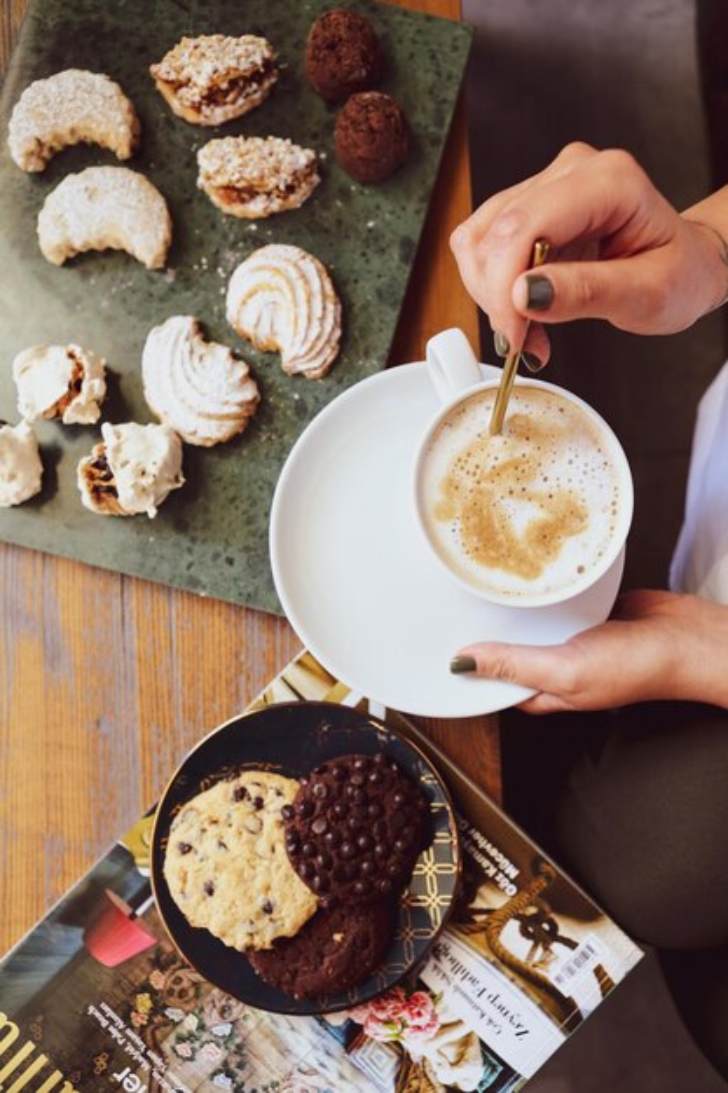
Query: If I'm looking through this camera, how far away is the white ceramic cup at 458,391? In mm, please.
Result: 698 millimeters
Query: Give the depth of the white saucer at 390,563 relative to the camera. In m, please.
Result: 0.741 meters
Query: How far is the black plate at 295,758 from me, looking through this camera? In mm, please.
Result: 743 millimeters
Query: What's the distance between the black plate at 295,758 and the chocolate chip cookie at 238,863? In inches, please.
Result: 2.2 inches
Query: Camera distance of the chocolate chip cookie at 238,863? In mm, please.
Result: 736 millimeters
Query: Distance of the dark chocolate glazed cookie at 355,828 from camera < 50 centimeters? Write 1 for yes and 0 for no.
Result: 0
